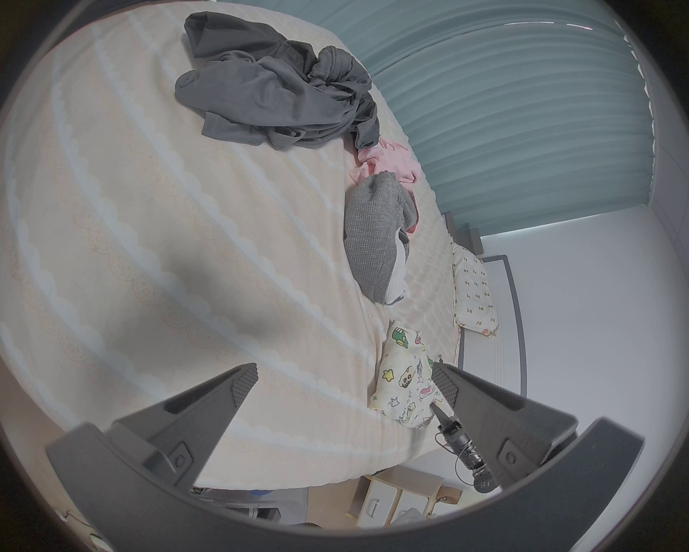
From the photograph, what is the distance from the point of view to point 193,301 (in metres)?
0.131

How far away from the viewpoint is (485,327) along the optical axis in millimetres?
1025

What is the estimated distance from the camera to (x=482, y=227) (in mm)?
1548

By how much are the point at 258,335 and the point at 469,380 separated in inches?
6.97

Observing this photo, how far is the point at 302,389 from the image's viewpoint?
0.647ft

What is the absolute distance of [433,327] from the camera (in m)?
0.626

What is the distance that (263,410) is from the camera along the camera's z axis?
0.156m

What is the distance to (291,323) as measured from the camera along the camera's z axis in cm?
20.4

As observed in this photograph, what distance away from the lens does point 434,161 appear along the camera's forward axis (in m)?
1.217

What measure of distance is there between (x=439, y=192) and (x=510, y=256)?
2.778 ft

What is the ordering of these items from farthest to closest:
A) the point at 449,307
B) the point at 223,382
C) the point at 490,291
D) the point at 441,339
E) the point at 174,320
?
the point at 490,291 → the point at 449,307 → the point at 441,339 → the point at 174,320 → the point at 223,382

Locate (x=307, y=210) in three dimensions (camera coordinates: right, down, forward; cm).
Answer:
(-5.0, -9.2, 24.9)

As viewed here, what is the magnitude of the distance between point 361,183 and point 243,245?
21.5cm

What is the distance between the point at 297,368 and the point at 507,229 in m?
2.099

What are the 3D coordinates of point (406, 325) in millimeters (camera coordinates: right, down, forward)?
(153, 120, 432)

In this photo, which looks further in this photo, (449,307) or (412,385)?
(449,307)

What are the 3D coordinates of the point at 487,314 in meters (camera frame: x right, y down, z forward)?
(0.965, 0.257, 1.041)

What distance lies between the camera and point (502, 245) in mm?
1374

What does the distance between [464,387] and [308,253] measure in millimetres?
217

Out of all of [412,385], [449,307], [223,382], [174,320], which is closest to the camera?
[223,382]

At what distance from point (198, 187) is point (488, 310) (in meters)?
1.494

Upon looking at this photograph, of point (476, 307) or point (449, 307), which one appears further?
point (476, 307)
